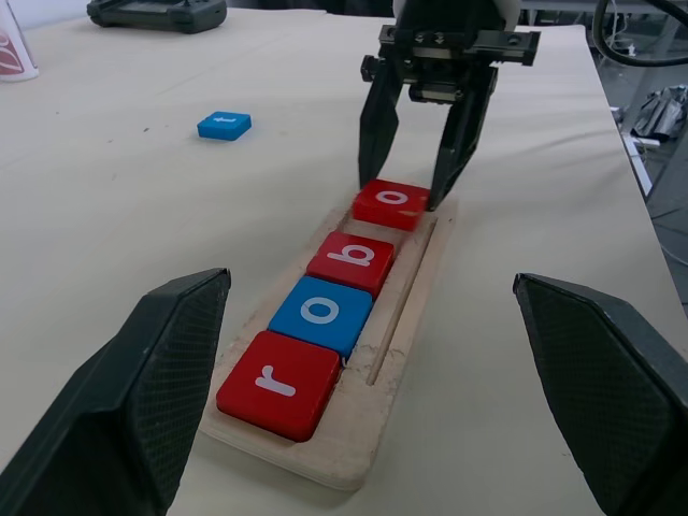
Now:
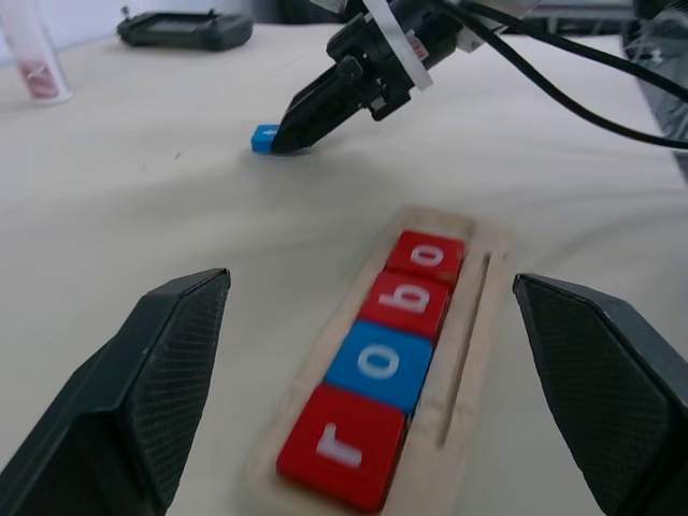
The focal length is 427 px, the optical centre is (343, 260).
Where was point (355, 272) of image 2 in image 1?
[308, 237]
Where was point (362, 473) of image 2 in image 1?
[294, 407]
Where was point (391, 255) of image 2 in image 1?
[344, 217]
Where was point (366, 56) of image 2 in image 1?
moved
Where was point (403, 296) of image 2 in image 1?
[350, 253]
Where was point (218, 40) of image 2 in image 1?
[190, 21]
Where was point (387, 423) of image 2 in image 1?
[322, 362]
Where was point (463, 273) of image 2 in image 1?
[410, 236]
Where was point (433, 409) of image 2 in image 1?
[368, 352]
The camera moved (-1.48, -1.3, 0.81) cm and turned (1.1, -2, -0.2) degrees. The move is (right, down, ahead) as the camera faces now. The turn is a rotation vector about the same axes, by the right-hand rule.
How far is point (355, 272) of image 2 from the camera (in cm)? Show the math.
In image 1: (308, 237)
Lens distortion: small
Without the rotation = (308, 237) rotated by (-1.1, 2, 0.2) degrees = (323, 245)
Shift in x = 323 - 355 = -32 px
Pixels from centre = 323 - 343 = -20 px
Depth = (focal length * move right - pixels from centre * move ahead) / shift = (427 * (-1.48) - (-20) * 0.81) / (-32) = (-631.96 - (-16.2)) / (-32) = -615.76 / (-32) = 19.2 cm
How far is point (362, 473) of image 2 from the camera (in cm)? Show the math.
In image 1: (294, 407)
Lens distortion: small
Without the rotation = (294, 407) rotated by (-1.1, 2, 0.2) degrees = (308, 416)
Shift in y = 416 - 473 = -57 px
Pixels from centre = 416 - 260 = 156 px
Depth = (focal length * move down - pixels from centre * move ahead) / shift = (427 * (-1.3) - 156 * 0.81) / (-57) = (-555.1 - 126.36) / (-57) = -681.46 / (-57) = 12.0 cm
